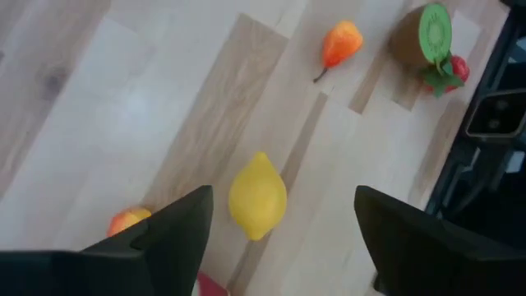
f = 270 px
Query: how far from the yellow lemon at pixel (256, 196) are the gripper tips right now
(in meters)
Result: 0.079
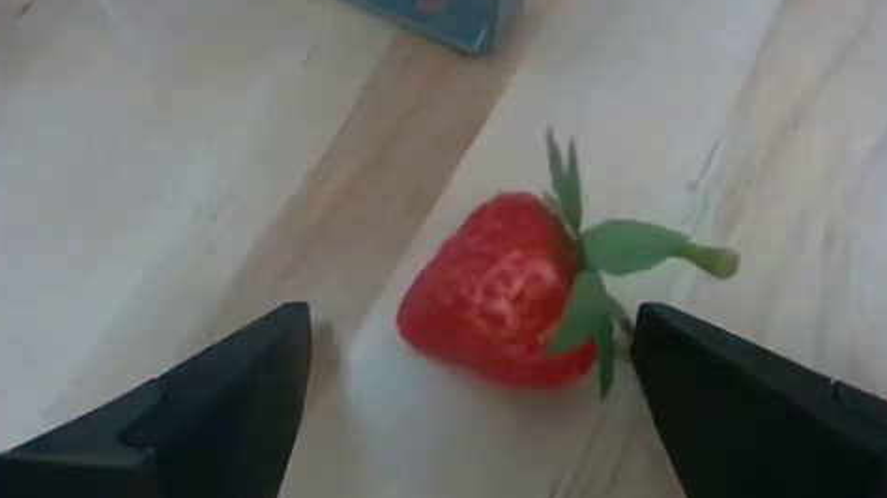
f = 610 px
Query: how far from the strawberry at pixel (506, 292) are the gripper tips right now
(in meters)
Result: 0.025
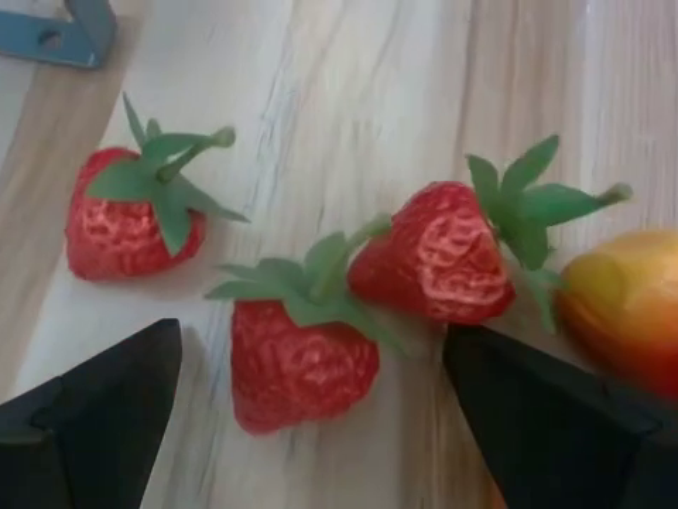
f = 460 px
Query: how far from the strawberry at pixel (300, 361) are the gripper tips right now
(in meters)
Result: 0.025
